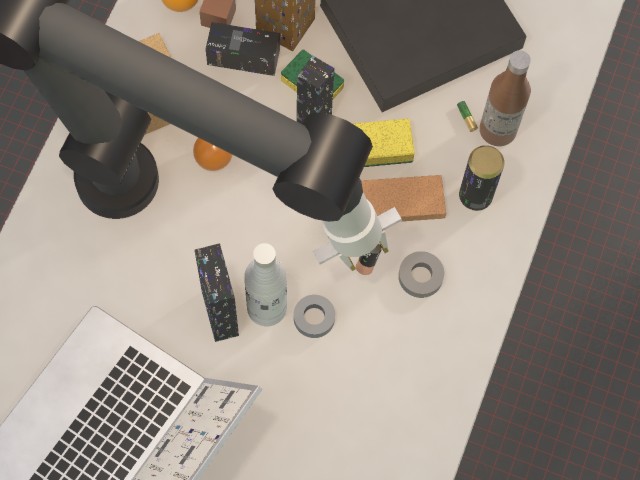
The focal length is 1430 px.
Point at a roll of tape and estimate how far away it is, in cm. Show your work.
Pixel: (426, 263)
Edge pixels: (421, 251), (421, 297)
Span in pixels = 297 - 251 = 46 px
True span ≈ 7.2 cm
Depth = focal length × true span / span in pixels = 1430 × 7.2 / 46 = 223.8 cm
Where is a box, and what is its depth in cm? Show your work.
Pixel: (243, 48)
Edge pixels: (207, 43), (278, 54)
Span in pixels = √((278 - 207)² + (54 - 43)²) = 72 px
True span ≈ 11.3 cm
Depth = focal length × true span / span in pixels = 1430 × 11.3 / 72 = 224.4 cm
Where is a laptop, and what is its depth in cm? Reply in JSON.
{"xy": [118, 412], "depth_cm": 207.3}
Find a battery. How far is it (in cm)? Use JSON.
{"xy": [368, 261], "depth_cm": 207.0}
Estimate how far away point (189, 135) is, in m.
2.248
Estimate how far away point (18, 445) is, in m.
2.054
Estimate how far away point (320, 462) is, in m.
2.066
